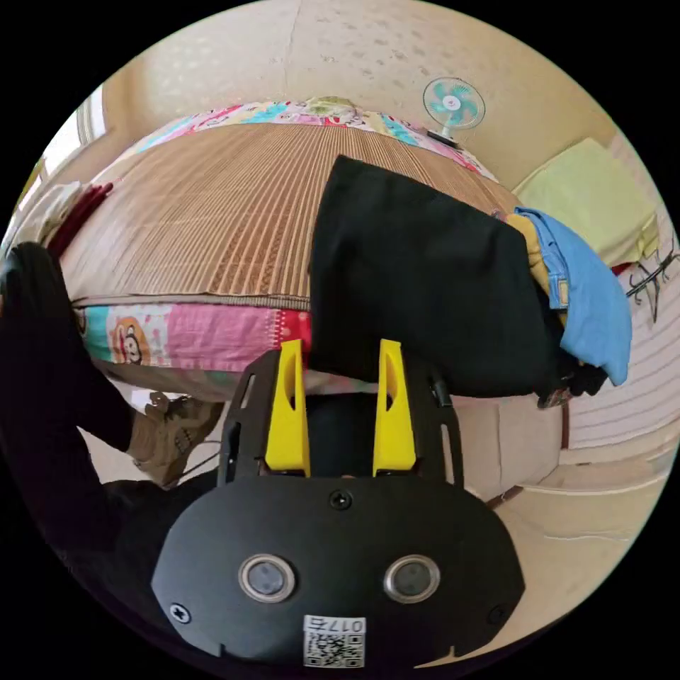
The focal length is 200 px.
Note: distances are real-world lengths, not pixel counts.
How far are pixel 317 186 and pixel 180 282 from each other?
24.0 centimetres

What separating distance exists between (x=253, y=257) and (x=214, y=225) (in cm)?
8.8

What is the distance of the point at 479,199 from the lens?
15.00 inches

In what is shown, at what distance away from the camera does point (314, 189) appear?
0.801ft

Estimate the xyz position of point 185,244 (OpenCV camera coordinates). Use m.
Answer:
(-0.184, -0.121, 0.175)

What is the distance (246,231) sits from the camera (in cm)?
19.5

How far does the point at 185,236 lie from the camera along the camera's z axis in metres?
0.179

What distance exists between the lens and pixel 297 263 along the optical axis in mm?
190

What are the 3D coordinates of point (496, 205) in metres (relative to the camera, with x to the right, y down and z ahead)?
(0.483, -0.436, 0.408)

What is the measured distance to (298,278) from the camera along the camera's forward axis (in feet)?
0.601

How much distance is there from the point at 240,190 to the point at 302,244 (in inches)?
6.55

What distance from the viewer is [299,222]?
8.42 inches

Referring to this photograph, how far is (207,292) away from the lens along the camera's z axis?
16.0 cm

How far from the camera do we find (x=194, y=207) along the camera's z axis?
0.198 meters

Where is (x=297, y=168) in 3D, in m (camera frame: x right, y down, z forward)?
(-0.076, -0.311, 0.261)

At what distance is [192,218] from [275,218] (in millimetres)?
122
